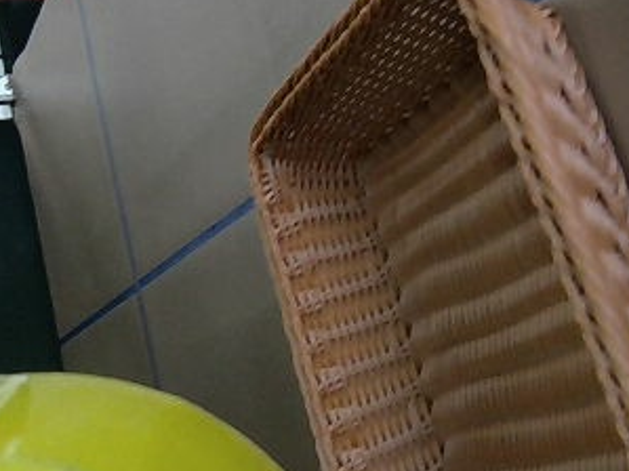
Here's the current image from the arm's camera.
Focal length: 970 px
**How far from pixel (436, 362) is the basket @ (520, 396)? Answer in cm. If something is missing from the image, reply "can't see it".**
Around 6.7 cm

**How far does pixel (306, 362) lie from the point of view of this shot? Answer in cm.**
Around 55.8 cm

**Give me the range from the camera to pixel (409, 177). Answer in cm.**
Around 54.0 cm

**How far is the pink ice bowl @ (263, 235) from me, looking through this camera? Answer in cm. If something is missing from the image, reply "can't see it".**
can't see it

